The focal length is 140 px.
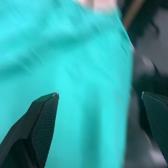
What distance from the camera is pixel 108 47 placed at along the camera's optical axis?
0.662 feet

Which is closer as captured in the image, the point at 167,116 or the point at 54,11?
the point at 167,116

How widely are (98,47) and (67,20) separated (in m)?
0.059

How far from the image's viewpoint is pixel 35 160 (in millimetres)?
65

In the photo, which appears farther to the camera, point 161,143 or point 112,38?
point 112,38

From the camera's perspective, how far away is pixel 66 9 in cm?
20.8

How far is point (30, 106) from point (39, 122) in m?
0.014

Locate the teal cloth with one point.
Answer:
[82,52]

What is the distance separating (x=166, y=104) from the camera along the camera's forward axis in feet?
0.244

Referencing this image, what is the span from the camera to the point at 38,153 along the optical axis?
66 mm

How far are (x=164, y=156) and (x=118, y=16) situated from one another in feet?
0.759

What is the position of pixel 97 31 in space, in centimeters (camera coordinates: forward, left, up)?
(20.6, -2.0, 7.9)

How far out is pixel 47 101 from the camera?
8.2 cm

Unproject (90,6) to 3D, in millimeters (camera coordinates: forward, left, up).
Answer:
(231, -10, 131)

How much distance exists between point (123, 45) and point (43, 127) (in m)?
0.178

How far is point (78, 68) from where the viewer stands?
0.602 feet

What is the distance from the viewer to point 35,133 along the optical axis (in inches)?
2.52

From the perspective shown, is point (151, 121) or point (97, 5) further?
point (97, 5)
